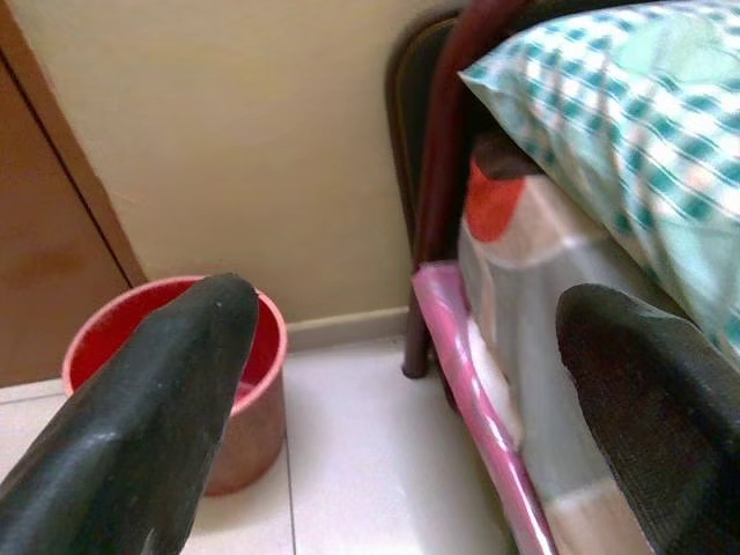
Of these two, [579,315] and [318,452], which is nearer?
[579,315]

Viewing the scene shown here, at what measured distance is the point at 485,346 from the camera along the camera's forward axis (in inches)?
22.44

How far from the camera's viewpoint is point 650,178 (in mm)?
308

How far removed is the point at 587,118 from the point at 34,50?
61.3cm

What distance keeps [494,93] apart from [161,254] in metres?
0.59

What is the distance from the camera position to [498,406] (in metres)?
0.52

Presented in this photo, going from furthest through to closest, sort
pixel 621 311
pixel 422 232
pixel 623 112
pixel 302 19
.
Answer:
pixel 422 232
pixel 302 19
pixel 623 112
pixel 621 311

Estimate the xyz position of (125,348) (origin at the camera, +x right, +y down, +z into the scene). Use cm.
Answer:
(-3.5, 1.1, 6.6)

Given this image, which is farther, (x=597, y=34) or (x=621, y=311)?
(x=597, y=34)

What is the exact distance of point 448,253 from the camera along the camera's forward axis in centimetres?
69.5

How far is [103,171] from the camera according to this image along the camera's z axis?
0.67m

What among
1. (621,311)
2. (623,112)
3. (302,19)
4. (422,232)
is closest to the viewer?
(621,311)

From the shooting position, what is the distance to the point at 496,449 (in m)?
0.50

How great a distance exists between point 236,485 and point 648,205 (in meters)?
0.74

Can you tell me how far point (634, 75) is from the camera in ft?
1.14

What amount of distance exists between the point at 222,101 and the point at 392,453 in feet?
2.09

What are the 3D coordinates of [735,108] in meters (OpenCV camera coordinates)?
(0.237, -0.107, 0.302)

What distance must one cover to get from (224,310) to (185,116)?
63.3 centimetres

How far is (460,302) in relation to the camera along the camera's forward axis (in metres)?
0.64

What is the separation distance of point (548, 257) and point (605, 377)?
14.02 inches

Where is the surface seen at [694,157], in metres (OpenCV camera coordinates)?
(0.206, -0.073, 0.294)

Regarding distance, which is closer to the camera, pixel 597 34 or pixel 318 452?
pixel 597 34

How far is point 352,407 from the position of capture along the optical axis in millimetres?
890
